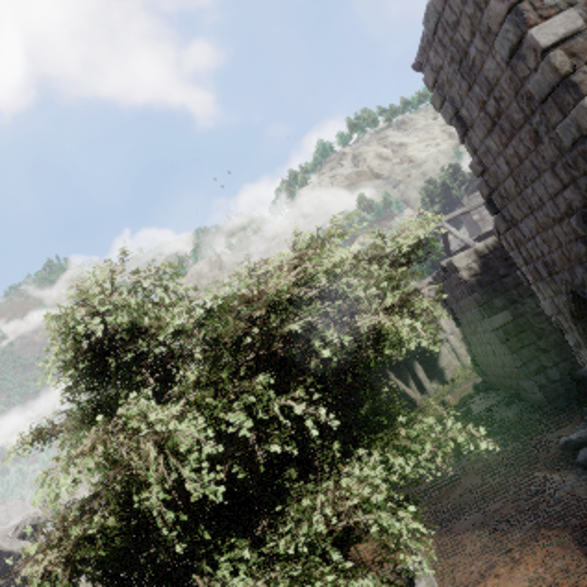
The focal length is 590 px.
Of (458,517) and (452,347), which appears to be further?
(452,347)

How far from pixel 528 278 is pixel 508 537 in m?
5.42

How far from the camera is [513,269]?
1869cm

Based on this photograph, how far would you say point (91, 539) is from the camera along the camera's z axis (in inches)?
241

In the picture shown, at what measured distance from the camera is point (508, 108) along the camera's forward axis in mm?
10249

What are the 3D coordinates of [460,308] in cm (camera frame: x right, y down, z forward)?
(568, 40, 2112)

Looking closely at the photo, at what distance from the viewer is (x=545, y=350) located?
18.4 m

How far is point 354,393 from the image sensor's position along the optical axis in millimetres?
7719

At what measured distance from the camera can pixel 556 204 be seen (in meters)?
10.6

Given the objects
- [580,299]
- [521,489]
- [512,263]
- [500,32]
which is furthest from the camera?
[512,263]

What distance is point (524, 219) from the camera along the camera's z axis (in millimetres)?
12160

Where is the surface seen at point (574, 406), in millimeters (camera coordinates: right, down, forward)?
(7940, 3118, 17826)

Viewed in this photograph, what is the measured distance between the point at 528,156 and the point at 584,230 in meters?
1.59

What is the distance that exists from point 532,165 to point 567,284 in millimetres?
2631

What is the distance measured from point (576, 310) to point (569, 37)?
585 centimetres

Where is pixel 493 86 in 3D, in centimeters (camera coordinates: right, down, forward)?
(341, -363, 1028)

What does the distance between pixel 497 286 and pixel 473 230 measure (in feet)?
169

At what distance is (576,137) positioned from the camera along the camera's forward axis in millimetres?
8848

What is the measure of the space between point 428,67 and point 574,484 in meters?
9.47

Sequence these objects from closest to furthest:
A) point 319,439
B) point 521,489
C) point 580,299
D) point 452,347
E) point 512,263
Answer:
1. point 319,439
2. point 580,299
3. point 521,489
4. point 512,263
5. point 452,347

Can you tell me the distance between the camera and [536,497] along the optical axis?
13.6 meters

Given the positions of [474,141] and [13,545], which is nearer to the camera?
[474,141]
